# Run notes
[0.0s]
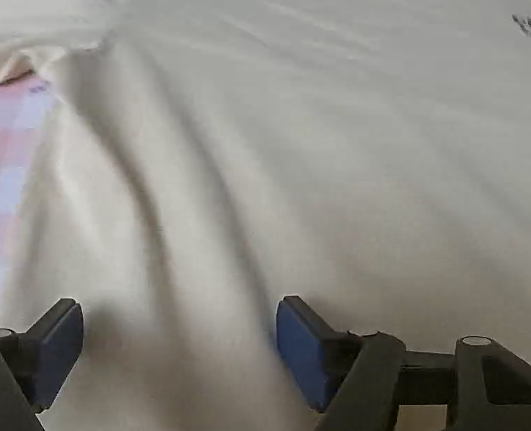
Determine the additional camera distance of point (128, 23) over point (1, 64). 4.8 cm
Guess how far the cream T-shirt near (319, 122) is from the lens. 23.5 cm
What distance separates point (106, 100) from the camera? 22.8 cm
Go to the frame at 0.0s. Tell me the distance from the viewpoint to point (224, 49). 26.7 cm
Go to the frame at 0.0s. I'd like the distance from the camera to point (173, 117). 22.6 cm
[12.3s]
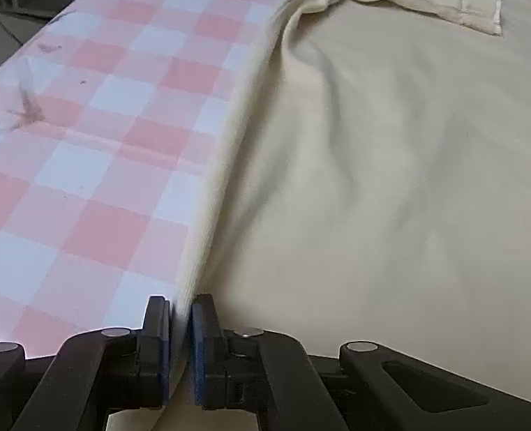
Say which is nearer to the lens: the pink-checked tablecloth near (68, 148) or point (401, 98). The pink-checked tablecloth near (68, 148)
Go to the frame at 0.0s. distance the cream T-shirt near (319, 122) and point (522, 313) 12.2 cm
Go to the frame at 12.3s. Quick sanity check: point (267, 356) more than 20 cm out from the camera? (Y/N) N
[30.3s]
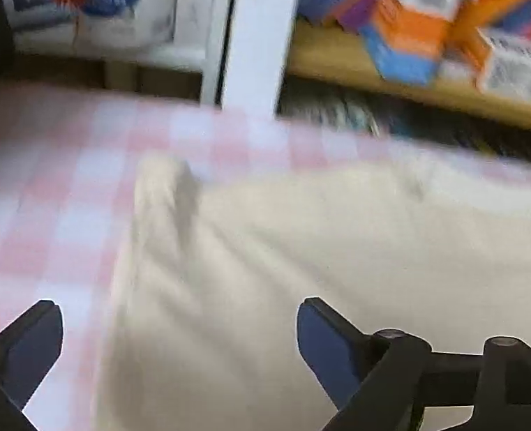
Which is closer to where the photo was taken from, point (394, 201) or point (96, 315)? Point (96, 315)
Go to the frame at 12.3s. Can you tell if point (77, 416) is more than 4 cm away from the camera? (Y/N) Y
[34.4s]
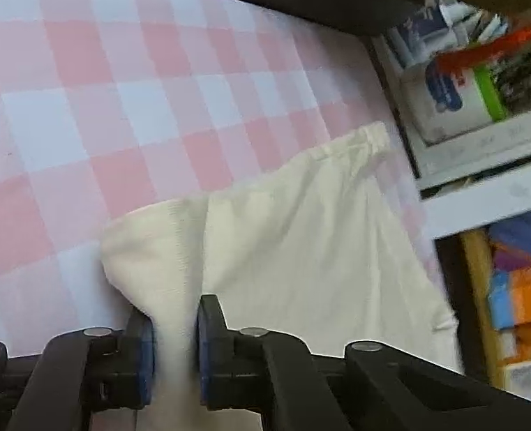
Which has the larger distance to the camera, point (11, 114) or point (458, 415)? Point (11, 114)
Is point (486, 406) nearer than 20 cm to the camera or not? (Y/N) Y
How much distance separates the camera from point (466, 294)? 54.5 cm
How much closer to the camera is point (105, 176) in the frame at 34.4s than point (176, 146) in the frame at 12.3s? 4.9 cm
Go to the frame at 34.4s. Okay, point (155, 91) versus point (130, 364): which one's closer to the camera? Point (130, 364)
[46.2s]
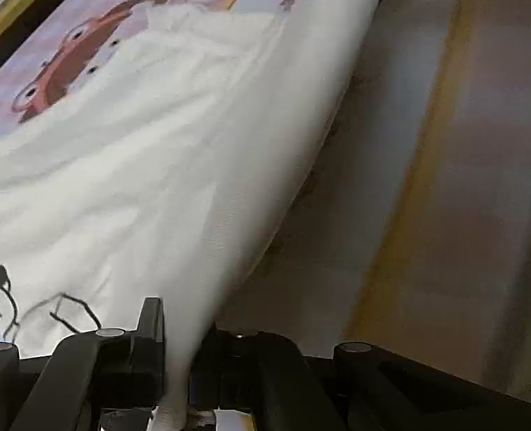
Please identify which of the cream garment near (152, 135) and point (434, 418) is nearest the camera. Point (434, 418)
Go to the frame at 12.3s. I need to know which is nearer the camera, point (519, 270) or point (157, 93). Point (519, 270)
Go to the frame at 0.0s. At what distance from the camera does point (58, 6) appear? 28.2 cm
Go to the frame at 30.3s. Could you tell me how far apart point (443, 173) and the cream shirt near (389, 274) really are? 10.5 cm
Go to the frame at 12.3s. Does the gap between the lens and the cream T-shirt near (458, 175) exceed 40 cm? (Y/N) N
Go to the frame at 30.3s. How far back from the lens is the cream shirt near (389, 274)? 27.6 cm
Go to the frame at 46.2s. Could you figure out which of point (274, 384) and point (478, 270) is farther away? Point (478, 270)
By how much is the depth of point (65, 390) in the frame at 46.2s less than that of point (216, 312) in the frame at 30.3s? 15.6 cm
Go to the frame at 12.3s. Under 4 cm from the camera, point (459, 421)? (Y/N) N
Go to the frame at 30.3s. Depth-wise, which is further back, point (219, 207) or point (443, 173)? Point (443, 173)
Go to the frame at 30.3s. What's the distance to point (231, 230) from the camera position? 27.5 cm
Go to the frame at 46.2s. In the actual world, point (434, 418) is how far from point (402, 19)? 27.4 cm
